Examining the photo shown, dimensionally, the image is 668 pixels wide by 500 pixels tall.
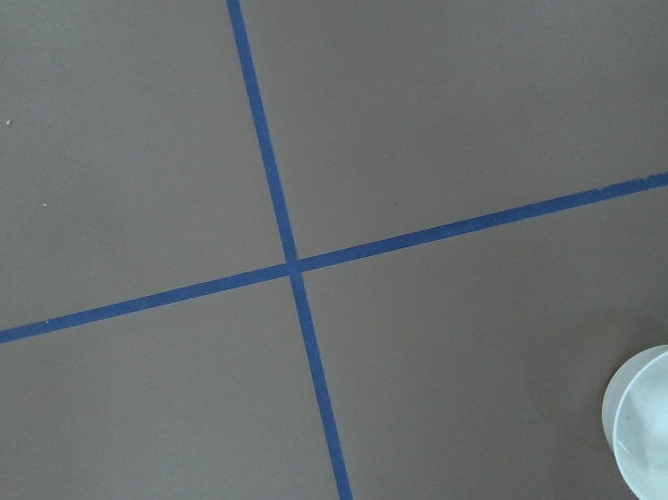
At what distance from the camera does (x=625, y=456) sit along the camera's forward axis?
366 millimetres

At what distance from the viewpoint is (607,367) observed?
0.37 metres

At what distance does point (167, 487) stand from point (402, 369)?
209 mm

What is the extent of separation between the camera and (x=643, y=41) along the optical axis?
0.37m

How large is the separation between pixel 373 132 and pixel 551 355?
0.703 feet

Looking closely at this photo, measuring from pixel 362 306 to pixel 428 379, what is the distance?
0.244 feet

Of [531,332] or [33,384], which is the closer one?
[531,332]

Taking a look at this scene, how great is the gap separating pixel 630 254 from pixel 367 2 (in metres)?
0.27

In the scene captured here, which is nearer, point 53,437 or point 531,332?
point 531,332

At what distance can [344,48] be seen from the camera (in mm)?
387

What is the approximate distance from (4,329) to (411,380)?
13.00 inches

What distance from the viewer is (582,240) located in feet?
1.23

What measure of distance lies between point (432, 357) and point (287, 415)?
121mm

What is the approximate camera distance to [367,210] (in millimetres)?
387

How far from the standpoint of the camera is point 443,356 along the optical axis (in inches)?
15.09

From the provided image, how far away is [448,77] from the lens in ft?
1.25

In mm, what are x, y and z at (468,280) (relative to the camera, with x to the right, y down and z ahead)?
(102, 23, 381)

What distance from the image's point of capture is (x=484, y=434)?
381mm

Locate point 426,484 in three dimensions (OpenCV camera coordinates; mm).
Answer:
(70, 179, 385)

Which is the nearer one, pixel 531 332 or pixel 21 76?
pixel 531 332

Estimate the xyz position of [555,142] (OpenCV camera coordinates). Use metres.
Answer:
(0.165, -0.080, 0.375)
